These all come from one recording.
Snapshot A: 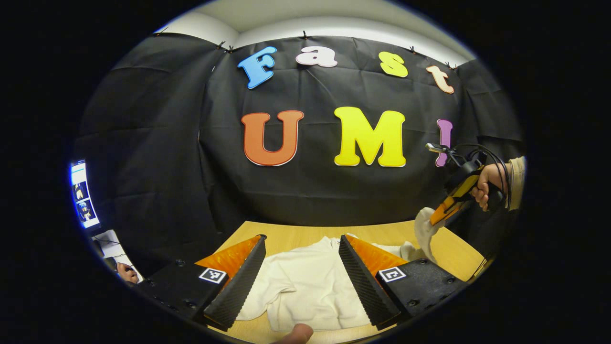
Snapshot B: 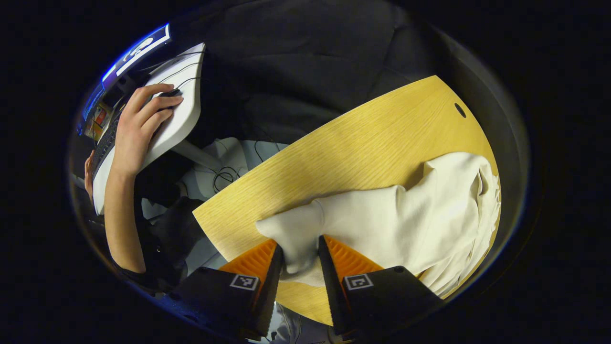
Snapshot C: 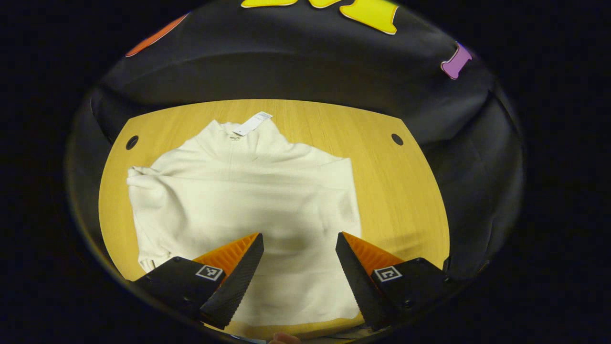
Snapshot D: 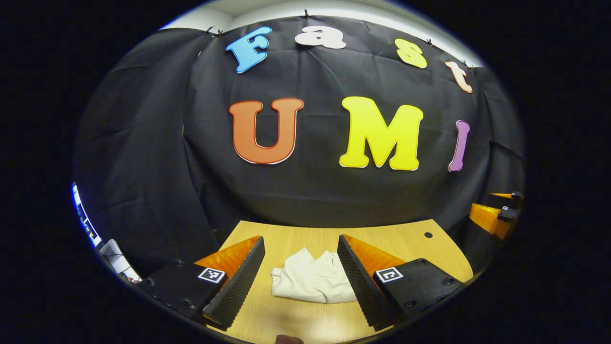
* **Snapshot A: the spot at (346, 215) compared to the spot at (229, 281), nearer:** the spot at (229, 281)
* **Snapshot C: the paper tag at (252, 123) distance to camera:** 27.7 centimetres
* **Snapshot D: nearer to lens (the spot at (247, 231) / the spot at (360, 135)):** the spot at (360, 135)
